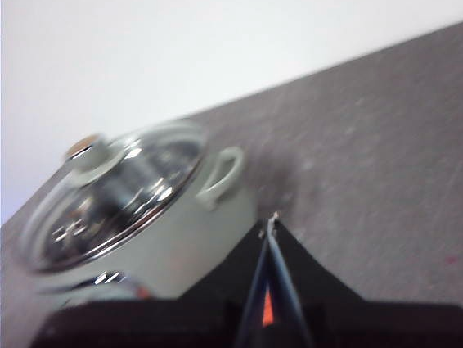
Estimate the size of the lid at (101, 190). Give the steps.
Physical size ≈ 24.5 cm
Endpoints: (20, 242), (200, 129)
Size in pixels = √((200 - 20)² + (242 - 129)²) = 213 px
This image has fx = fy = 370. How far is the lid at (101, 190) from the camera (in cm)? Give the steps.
Distance = focal length × physical size / size in pixels = 370 × 24.5 / 213 = 42.6 cm
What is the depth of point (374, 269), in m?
0.349
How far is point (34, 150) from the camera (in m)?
1.108
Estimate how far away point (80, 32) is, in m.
0.848
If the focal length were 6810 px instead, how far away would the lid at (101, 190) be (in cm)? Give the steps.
Distance = focal length × physical size / size in pixels = 6810 × 24.5 / 213 = 783.3 cm
